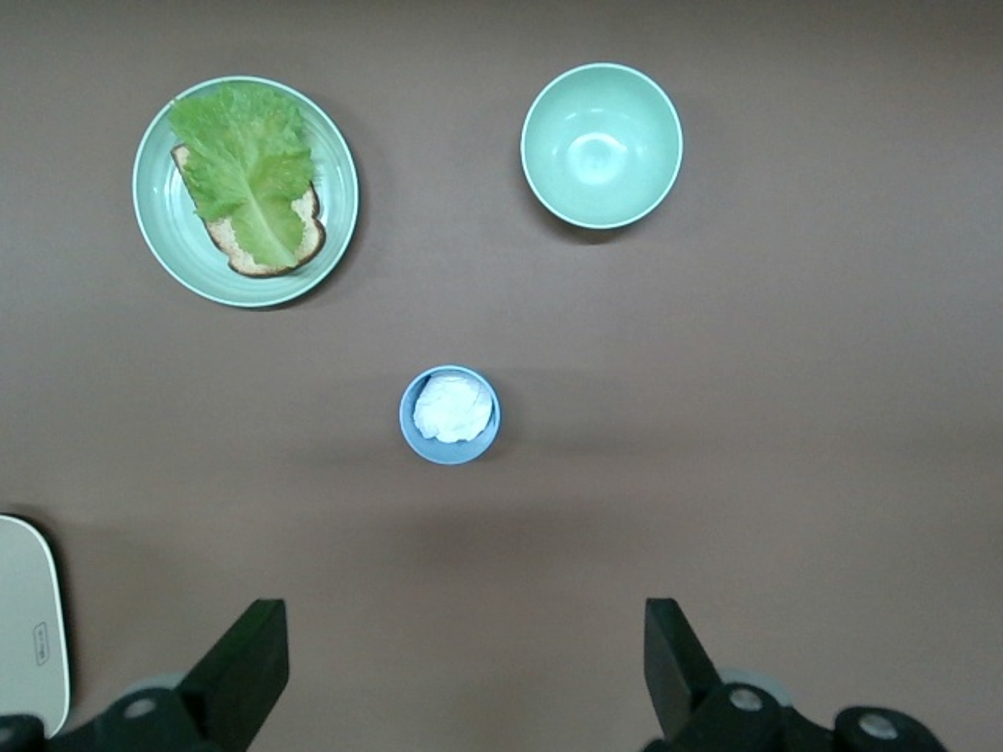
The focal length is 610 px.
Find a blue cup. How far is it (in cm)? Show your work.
Location: (441, 453)
Edge pixels: (400, 415), (500, 415)
Apparent span = 500 - 400 = 100 px
True span ≈ 9.0 cm
Depth = focal length × true span / apparent span = 610 × 9.0 / 100 = 54.9 cm
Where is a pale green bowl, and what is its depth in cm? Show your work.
Location: (601, 132)
Edge pixels: (543, 203), (659, 88)
Apparent span = √((659 - 543)² + (203 - 88)²) = 163 px
True span ≈ 13.4 cm
Depth = focal length × true span / apparent span = 610 × 13.4 / 163 = 50.1 cm
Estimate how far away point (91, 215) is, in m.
0.55
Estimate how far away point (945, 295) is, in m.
0.57
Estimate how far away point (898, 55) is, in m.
0.54
